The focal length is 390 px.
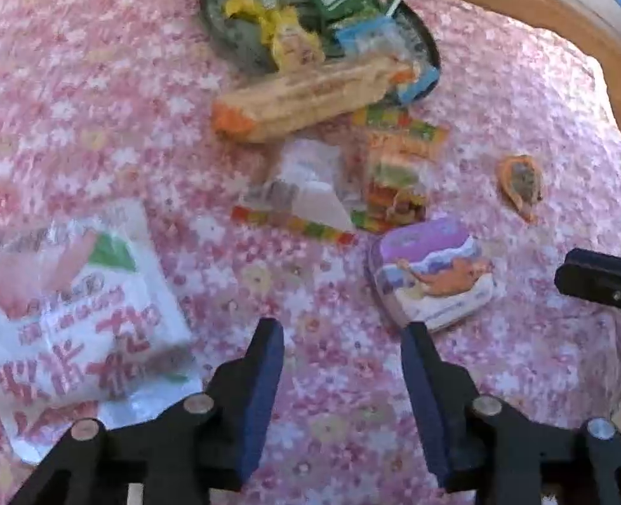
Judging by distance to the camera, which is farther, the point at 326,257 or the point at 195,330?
the point at 326,257

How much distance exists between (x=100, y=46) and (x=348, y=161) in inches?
6.20

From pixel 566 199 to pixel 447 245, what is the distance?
0.164 meters

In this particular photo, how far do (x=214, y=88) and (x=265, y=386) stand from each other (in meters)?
0.156

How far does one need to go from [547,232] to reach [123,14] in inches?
12.36

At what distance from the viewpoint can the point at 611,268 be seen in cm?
16.5

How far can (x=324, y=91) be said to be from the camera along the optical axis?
15.5cm

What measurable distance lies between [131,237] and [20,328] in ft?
0.159

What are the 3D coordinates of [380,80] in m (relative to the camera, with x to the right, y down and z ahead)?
(0.031, -0.078, 0.163)

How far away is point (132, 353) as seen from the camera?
108 millimetres

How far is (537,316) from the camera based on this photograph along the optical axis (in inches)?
7.54

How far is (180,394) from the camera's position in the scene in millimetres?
117

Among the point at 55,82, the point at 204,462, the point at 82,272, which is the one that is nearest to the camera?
the point at 204,462

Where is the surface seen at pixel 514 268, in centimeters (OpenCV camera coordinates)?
(11.7, 1.0, 20.2)

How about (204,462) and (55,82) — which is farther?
(55,82)

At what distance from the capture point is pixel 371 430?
129 millimetres

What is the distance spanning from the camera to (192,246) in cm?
15.0

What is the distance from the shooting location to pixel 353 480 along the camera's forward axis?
11.7cm

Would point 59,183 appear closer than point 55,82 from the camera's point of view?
Yes

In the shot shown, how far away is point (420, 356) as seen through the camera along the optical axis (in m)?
0.096

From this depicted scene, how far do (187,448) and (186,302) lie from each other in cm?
8.0

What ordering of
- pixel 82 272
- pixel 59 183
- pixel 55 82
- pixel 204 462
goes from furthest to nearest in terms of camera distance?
pixel 55 82 > pixel 59 183 > pixel 82 272 > pixel 204 462

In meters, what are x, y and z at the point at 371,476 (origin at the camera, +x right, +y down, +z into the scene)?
(0.020, 0.079, 0.119)
